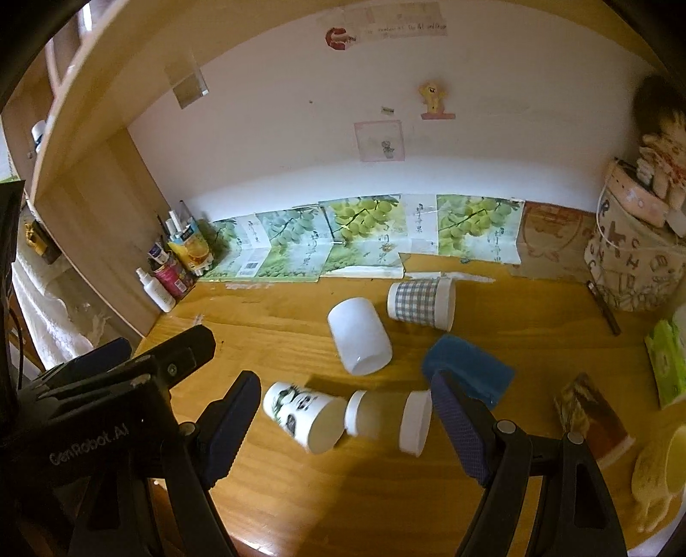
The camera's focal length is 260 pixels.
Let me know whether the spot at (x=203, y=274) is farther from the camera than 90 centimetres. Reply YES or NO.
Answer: NO
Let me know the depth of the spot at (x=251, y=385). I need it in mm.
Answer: About 106 millimetres
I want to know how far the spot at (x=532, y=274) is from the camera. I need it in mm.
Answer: About 366 millimetres
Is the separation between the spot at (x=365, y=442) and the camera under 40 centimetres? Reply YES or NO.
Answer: YES
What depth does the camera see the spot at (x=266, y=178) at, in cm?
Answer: About 44.3 centimetres
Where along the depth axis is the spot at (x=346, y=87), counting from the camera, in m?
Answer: About 0.285 metres
